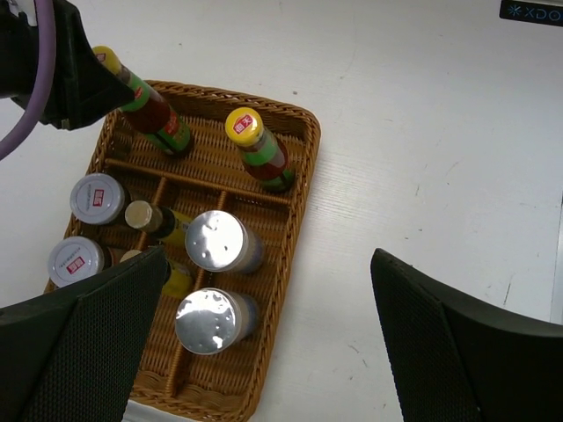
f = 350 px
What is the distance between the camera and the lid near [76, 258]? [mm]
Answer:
393 mm
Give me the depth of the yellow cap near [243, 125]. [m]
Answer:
0.301 m
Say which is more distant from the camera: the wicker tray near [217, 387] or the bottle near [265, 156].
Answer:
The wicker tray
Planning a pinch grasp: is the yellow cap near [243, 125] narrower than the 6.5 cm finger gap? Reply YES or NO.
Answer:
YES
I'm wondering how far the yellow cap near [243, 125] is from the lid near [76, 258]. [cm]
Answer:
25.6 cm
